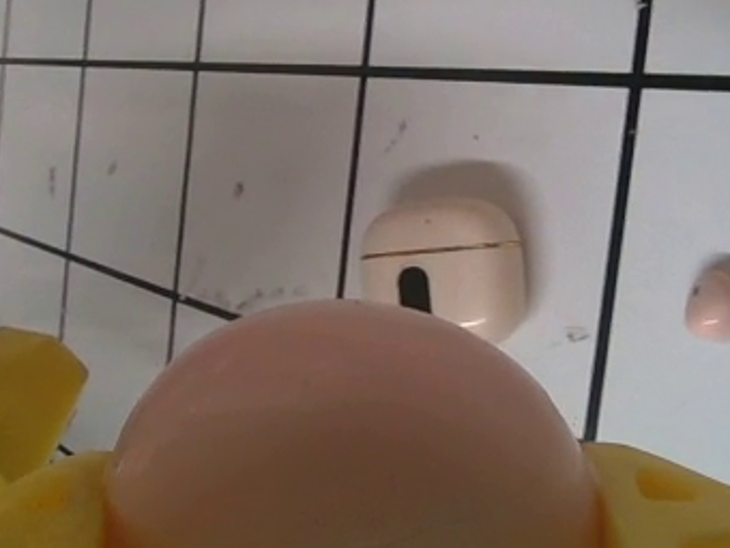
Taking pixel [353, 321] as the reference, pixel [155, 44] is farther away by 29.2cm.
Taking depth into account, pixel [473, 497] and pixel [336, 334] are 2.0cm apart.
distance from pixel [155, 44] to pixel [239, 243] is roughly 11.0cm
